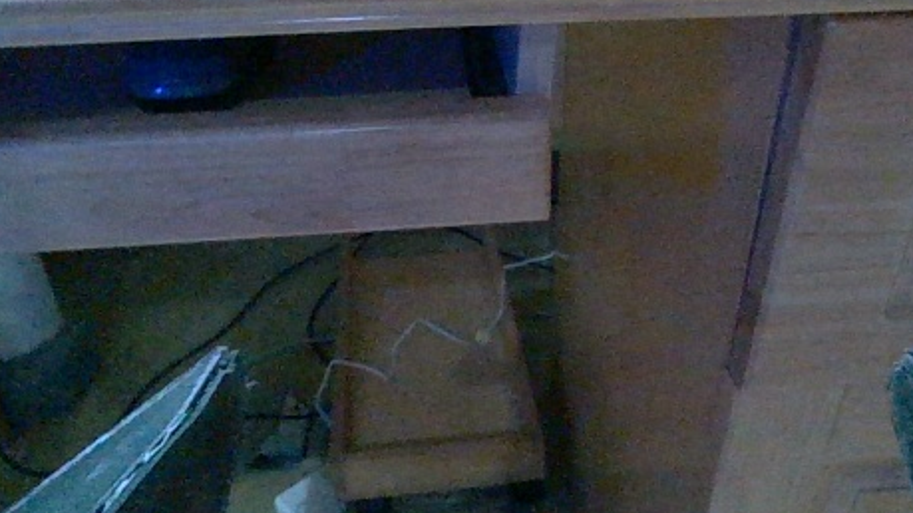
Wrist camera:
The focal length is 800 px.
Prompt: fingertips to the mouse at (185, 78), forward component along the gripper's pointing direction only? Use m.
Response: Projected onto the approach axis, the distance from the fingertips to the mouse at (185, 78) comes to 0.195 m.

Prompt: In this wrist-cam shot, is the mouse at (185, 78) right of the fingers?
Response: no

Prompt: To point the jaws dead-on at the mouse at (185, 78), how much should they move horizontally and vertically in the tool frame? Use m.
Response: The sideways and vertical offset from the gripper's axis to the mouse at (185, 78) is 0.121 m left and 0.035 m down.

